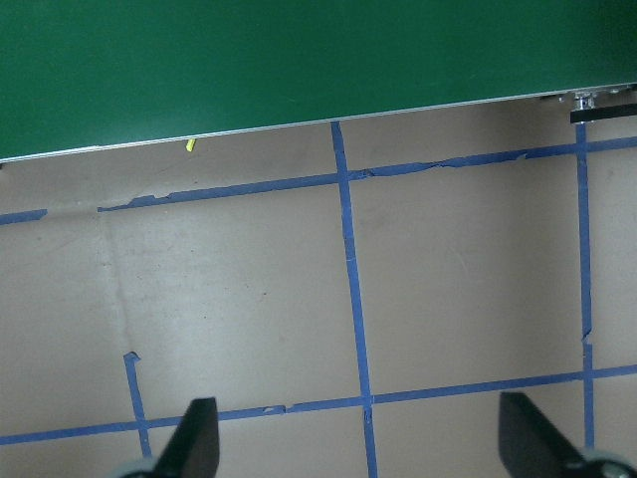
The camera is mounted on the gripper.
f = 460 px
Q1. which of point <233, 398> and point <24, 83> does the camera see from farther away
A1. point <233, 398>

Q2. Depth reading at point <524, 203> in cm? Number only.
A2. 46.9

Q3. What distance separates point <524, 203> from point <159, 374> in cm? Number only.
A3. 42.3

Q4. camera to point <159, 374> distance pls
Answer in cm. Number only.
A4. 49.7

